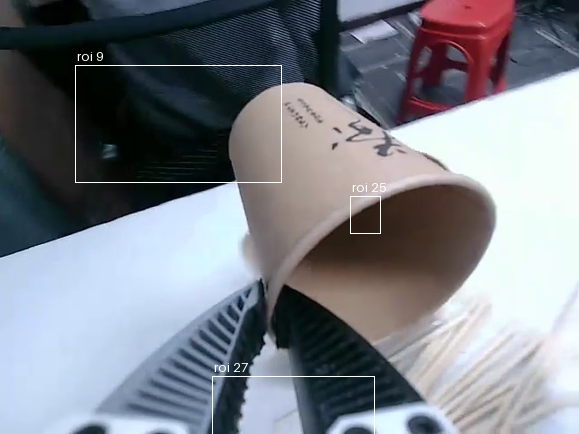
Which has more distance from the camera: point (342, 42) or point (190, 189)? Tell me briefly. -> The farther one is point (342, 42).
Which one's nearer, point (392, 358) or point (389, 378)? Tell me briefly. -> Point (389, 378), it seems.
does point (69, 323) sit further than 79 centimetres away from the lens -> no
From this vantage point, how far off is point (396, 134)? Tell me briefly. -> Somewhere near 55.3 centimetres.
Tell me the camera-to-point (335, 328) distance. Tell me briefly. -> About 10.7 centimetres.
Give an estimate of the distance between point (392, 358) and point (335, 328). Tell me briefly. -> That's roughly 28.1 centimetres.
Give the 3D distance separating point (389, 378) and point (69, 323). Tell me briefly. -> About 45.2 centimetres.
